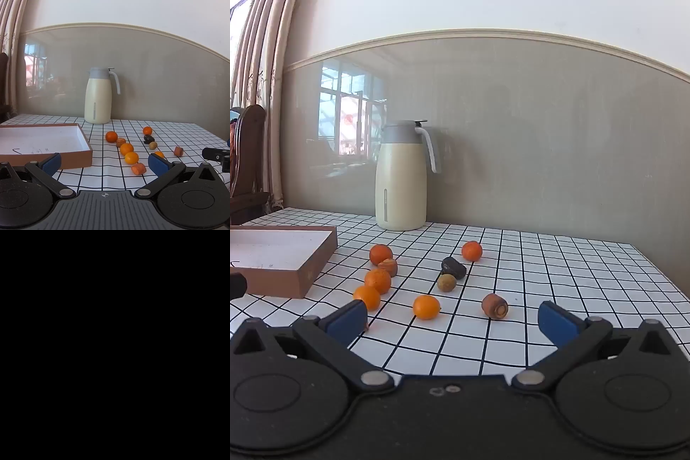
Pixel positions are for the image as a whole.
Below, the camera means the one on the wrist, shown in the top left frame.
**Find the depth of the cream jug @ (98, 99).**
About 60.4 centimeters.

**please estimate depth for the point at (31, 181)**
The camera is 7.1 centimeters from the point at (31, 181).

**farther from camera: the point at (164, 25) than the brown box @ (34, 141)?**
yes

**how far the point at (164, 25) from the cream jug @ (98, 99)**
67.3 centimeters

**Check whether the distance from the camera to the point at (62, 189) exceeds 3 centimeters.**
yes

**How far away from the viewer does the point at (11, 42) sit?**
It's roughly 56.2 centimeters from the lens.

